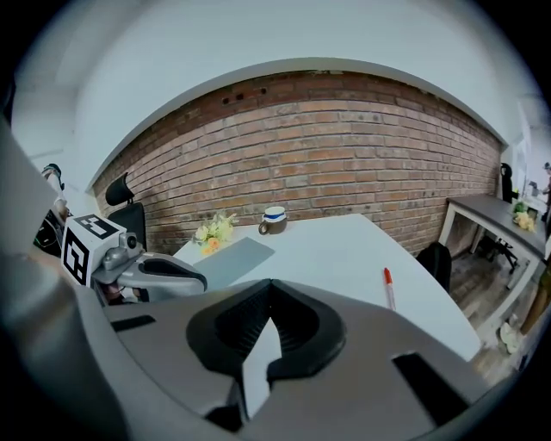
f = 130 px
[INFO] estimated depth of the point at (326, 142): 0.539 m.
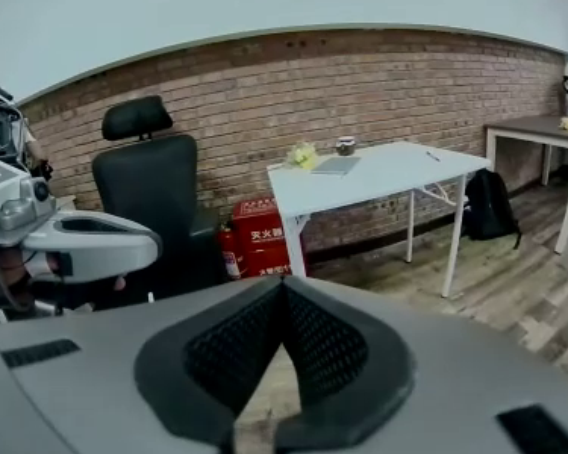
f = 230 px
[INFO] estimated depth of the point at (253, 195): 1.338 m.
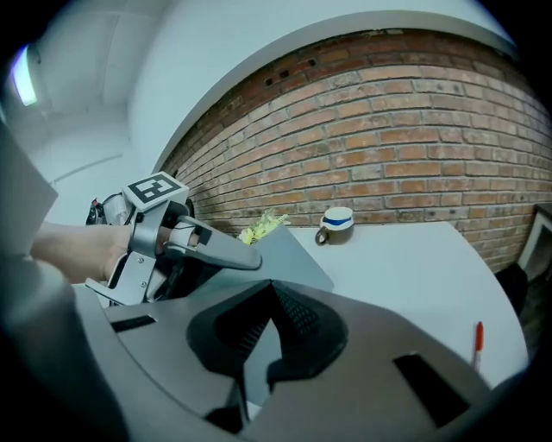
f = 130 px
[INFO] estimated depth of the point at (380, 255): 0.257 m.
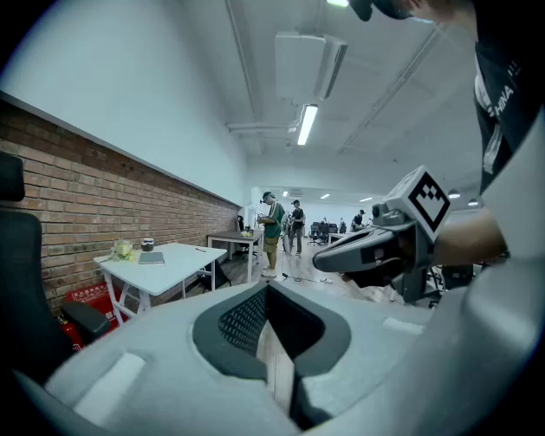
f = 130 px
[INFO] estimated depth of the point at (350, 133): 2.723 m.
